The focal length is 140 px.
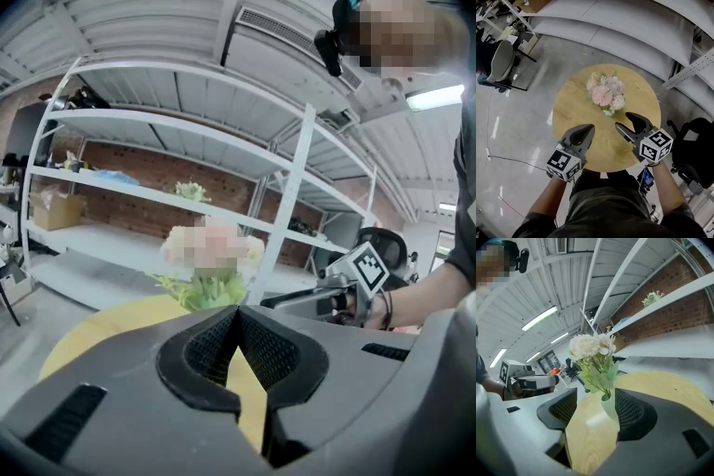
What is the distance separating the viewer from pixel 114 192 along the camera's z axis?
1.10 meters

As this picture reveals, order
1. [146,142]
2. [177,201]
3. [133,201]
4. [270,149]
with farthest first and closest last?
[270,149] → [133,201] → [146,142] → [177,201]

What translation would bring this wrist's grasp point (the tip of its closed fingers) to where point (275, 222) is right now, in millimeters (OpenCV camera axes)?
(244, -154, 796)

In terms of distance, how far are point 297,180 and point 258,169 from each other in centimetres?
33.8

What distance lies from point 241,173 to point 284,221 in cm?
71.1

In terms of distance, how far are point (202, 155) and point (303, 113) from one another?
2.808 feet

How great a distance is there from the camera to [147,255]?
0.85 m

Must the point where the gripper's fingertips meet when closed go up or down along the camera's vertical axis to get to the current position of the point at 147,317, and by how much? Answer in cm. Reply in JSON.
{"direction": "down", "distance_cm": 17.6}

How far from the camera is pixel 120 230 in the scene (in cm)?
112.0

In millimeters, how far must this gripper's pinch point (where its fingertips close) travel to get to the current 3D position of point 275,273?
1313

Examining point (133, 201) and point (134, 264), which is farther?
point (133, 201)

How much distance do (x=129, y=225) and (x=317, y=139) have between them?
1.92 meters

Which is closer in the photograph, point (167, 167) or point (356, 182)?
point (167, 167)

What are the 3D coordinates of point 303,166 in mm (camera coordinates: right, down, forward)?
(450, -491, 853)

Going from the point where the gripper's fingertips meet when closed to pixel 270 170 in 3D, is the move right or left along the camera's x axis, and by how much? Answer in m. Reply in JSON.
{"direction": "right", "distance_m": 0.242}

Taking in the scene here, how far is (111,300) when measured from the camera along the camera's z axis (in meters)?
0.78

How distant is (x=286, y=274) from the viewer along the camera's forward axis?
4.553ft

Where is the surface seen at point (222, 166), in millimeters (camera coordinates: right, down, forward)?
(-142, -682, 1234)

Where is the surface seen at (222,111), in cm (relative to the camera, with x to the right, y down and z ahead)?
(-12.4, -110.0, 96.4)

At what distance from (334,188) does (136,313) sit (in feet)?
7.42

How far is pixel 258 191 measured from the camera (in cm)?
139.0

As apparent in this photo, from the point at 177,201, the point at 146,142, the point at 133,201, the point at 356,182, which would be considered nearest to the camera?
the point at 177,201

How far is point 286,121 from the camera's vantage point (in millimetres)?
895

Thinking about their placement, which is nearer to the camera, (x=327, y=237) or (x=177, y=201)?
(x=177, y=201)

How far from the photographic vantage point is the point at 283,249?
1733mm

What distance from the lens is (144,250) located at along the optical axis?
90.8 centimetres

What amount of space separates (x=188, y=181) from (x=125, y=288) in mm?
1136
